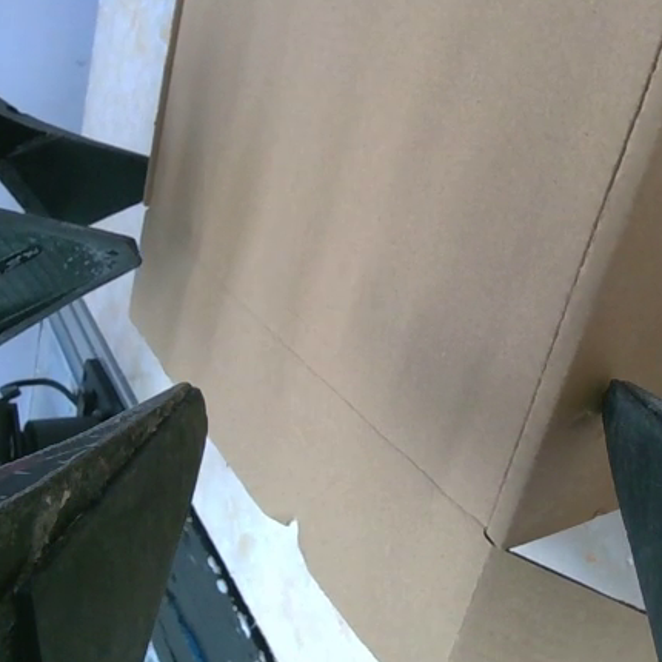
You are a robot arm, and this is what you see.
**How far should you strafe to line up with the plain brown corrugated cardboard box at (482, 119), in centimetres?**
right 1.8

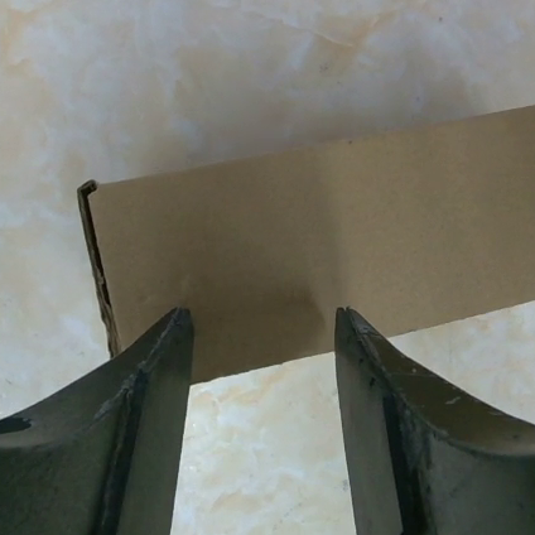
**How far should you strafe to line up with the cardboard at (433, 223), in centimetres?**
right 5.1

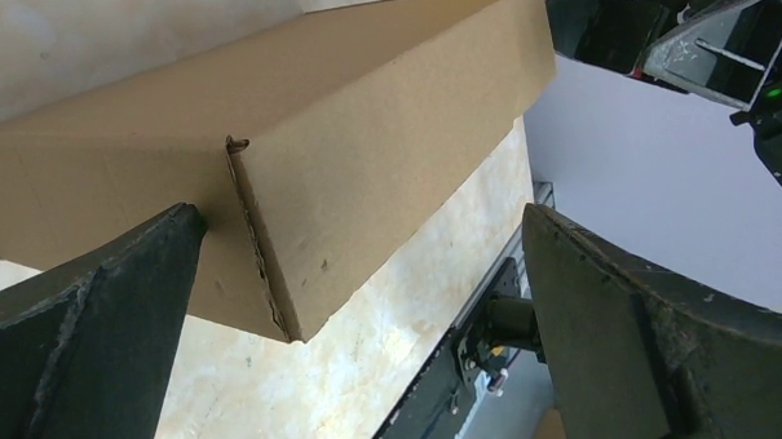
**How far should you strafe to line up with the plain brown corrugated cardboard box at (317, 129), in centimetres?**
left 1.2

